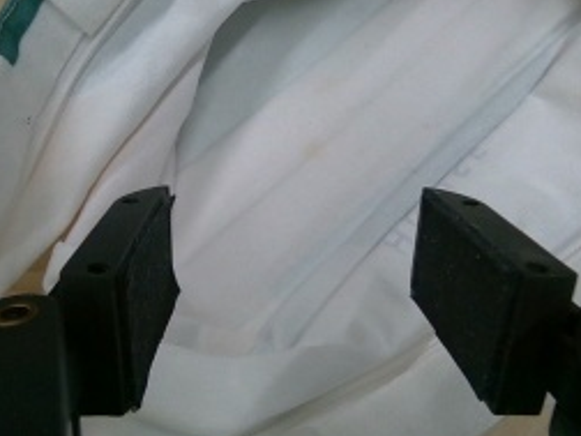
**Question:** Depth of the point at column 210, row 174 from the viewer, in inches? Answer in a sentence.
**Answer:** Along the camera's viewing axis, the point at column 210, row 174 is 8.5 in out.

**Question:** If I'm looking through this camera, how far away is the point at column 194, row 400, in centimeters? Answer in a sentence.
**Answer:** The depth of the point at column 194, row 400 is 14.5 cm.

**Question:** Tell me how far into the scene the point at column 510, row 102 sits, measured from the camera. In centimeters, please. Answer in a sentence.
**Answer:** From the lens, the point at column 510, row 102 is about 19.3 cm away.

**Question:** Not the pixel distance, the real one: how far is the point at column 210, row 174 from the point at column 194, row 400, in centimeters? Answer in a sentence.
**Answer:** The distance from the point at column 210, row 174 to the point at column 194, row 400 is 10.2 cm.

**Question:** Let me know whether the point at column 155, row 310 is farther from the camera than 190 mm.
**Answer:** Nope.

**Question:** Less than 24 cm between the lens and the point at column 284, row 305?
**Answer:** Yep.

